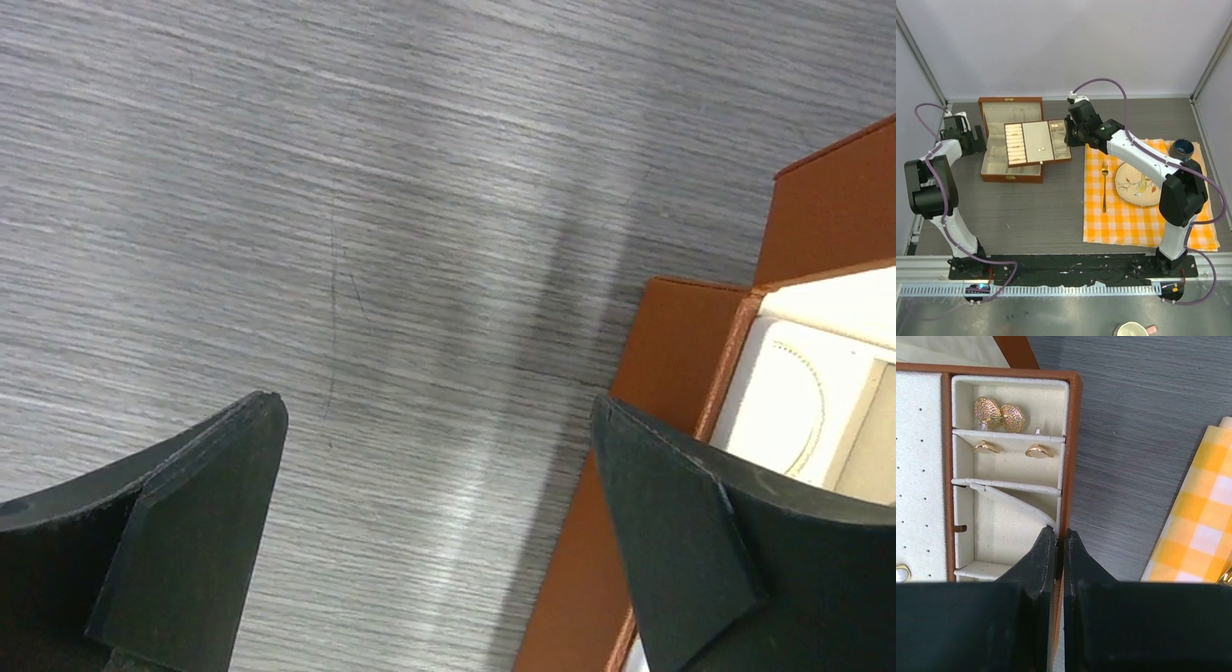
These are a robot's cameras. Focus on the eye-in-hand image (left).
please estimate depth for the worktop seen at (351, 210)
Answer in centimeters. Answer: 17.2 centimeters.
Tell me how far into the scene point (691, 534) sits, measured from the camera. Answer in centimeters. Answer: 9.0 centimeters.
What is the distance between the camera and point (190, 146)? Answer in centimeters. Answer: 16.7 centimeters.
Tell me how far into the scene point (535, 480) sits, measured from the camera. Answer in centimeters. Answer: 19.1 centimeters.
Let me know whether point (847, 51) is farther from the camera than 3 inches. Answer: Yes.
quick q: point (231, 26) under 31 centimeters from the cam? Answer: Yes.
